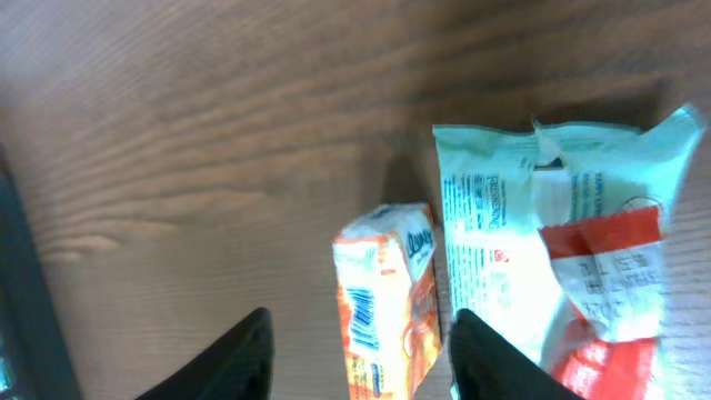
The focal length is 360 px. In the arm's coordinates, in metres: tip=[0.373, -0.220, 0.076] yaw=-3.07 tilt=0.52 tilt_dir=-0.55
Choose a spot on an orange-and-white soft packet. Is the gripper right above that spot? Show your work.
Orange-and-white soft packet: at (383, 245)
Spot straight below the gripper: (395, 285)
Error right in the image: about -0.003 m
Error up in the image: about 0.015 m
Image right, in the arm's axes = (cos(yaw), sin(yaw)) = (cos(-3.07), sin(-3.07)) = (-0.997, -0.072)
Image up, in the arm's axes = (-sin(yaw), cos(yaw)) = (0.072, -0.997)
Move = error right * image right + error up * image up = -0.003 * (-0.997, -0.072) + 0.015 * (0.072, -0.997) = (0.004, -0.015) m
Target = tip + move = (0.373, -0.220) + (0.004, -0.015) = (0.377, -0.235) m
Length of the move = sqrt(0.004^2 + (-0.015)^2) = 0.016 m
Lined up (within 0.02 m)? 0.016 < 0.02, so yes
